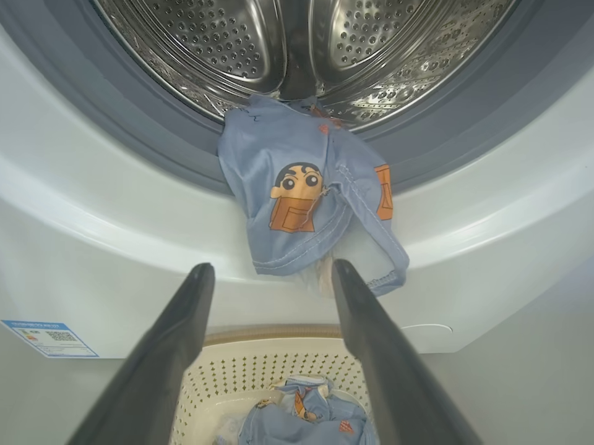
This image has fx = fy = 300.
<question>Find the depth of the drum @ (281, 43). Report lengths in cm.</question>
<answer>Approximately 44.3cm.</answer>
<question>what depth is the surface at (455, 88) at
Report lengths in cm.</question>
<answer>Approximately 22.8cm.</answer>
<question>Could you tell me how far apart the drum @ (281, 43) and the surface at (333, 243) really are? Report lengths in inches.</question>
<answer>Approximately 14.7in.</answer>
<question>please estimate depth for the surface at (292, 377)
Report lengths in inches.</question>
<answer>Approximately 15.2in.</answer>
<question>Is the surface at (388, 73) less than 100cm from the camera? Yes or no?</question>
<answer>Yes.</answer>
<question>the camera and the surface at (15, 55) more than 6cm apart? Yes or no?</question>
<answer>Yes.</answer>
